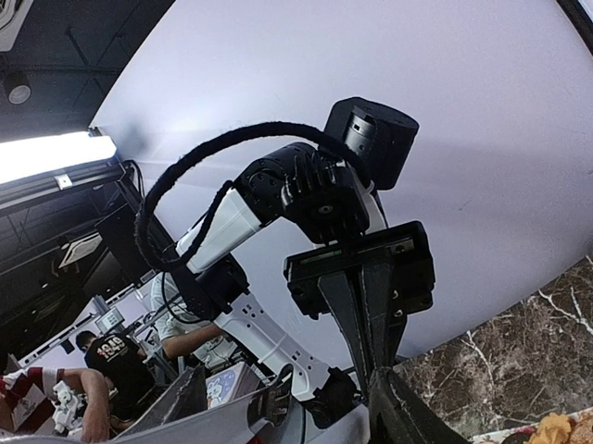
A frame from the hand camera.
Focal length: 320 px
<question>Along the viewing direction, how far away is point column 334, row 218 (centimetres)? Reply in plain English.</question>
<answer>Somewhere near 16.4 centimetres.</answer>
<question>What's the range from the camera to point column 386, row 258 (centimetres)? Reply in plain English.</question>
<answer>Roughly 18.8 centimetres.</answer>
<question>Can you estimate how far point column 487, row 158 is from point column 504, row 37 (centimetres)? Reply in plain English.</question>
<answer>Approximately 22.8 centimetres.</answer>
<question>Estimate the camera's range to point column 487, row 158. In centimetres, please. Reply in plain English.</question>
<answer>Close to 48.0 centimetres.</answer>
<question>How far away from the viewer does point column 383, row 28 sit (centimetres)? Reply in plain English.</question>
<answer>It's about 46.8 centimetres away.</answer>
